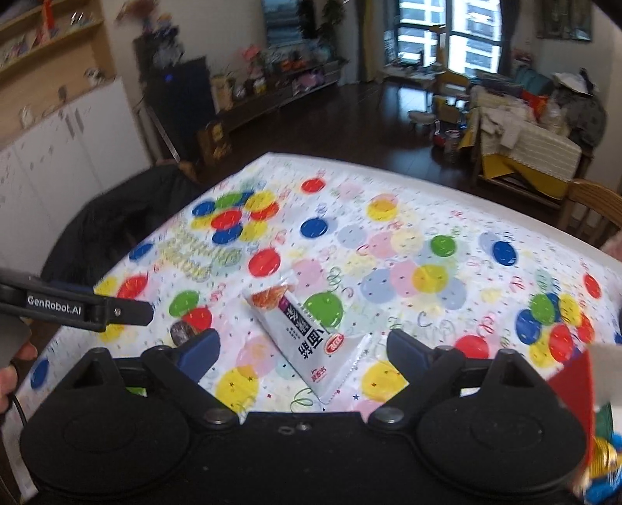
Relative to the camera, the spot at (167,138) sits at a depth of 1920 millimeters.
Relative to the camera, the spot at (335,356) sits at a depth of 238 millimeters.
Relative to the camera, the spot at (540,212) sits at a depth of 1419 millimeters.
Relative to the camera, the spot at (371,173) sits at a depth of 491 millimeters.
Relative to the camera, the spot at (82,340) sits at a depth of 291 millimeters.
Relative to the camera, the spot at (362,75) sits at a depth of 3728 millimeters.
